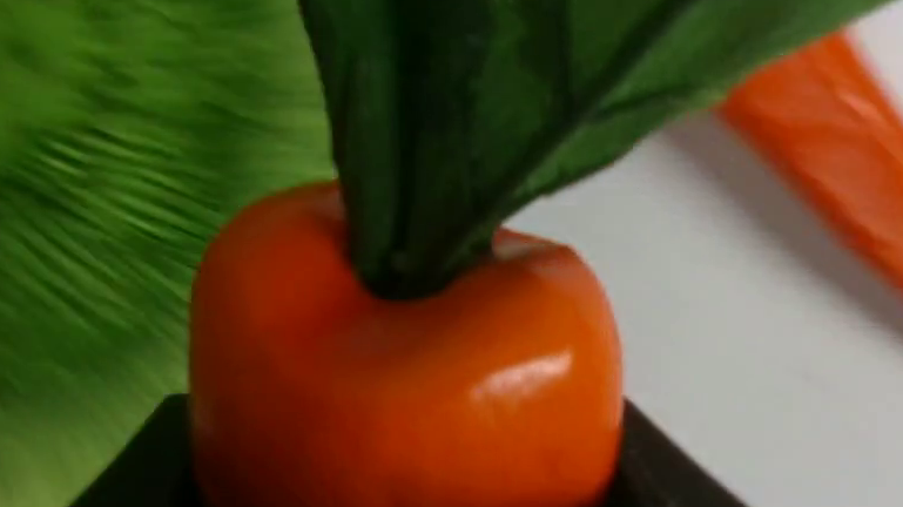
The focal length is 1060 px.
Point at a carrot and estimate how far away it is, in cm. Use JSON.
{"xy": [408, 421], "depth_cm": 7.7}
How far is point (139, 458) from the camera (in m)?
0.099
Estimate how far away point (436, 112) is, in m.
0.079
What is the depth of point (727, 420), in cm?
25.9
